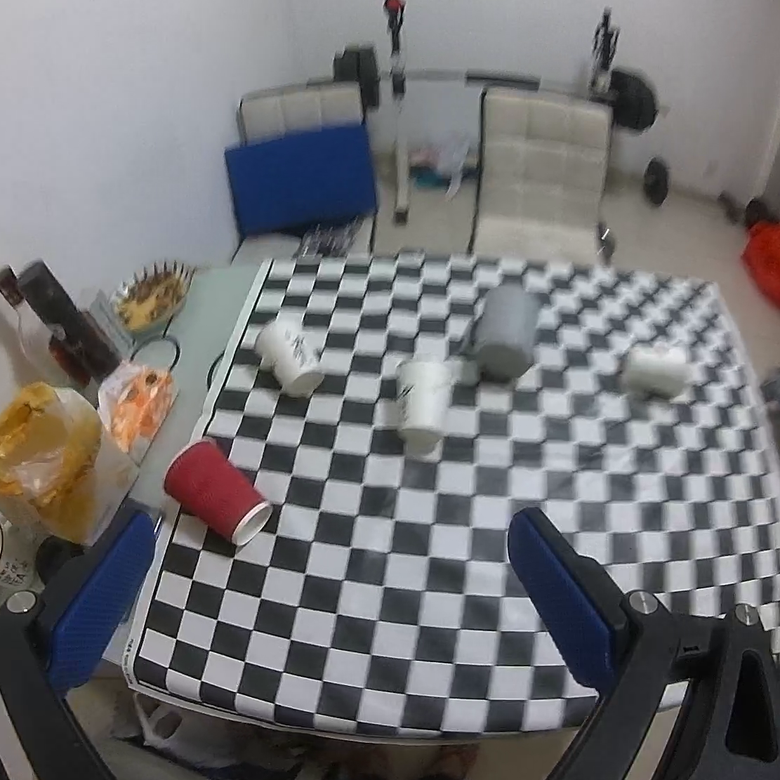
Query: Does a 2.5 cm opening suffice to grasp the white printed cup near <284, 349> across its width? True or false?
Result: False.
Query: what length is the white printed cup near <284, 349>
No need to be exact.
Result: Approximately 11 cm.
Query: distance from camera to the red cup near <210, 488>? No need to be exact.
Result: Approximately 45 cm.
